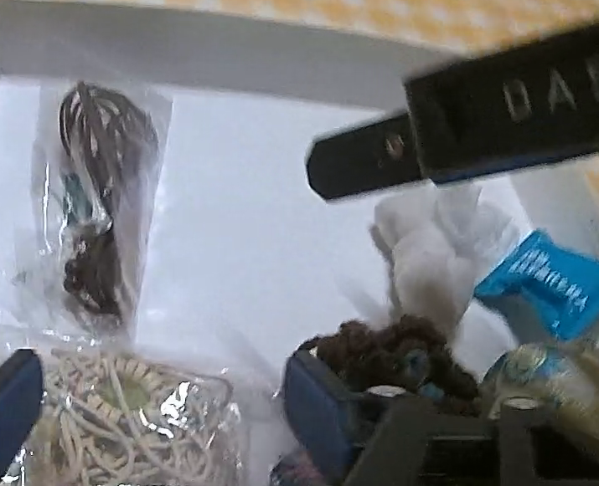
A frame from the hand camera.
1. The point at x=125, y=31 closer than the point at x=522, y=72?
no
2. Tell me how far into the scene the point at x=227, y=17 sits, measured from the camera. I need it in cm.
From the look of it, the point at x=227, y=17 is 30.7 centimetres from the camera.
3. what's the real distance the point at x=522, y=72 to the point at x=360, y=234
I need it in cm.
The estimated distance from the point at x=360, y=234 to the point at x=522, y=72 is 21.0 centimetres.
4. The point at x=297, y=69 from the point at x=382, y=258, distance (cm)?
The Euclidean distance from the point at x=297, y=69 to the point at x=382, y=258 measures 11.7 centimetres.
5. In the actual world, the point at x=238, y=177 is how far from the point at x=125, y=31 (cm)?
As the crow flies, the point at x=238, y=177 to the point at x=125, y=31 is 9.6 centimetres.
